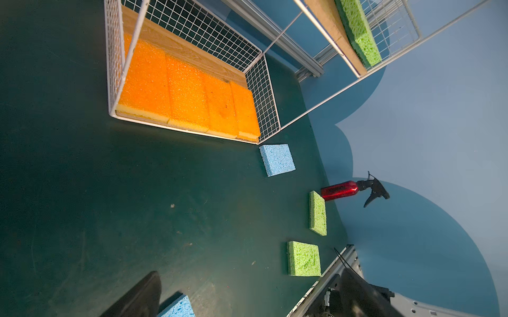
Q1. Report fingertip-to-green sponge at (x=357, y=30) range. [cm] Format: JSON
A1. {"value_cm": 30}

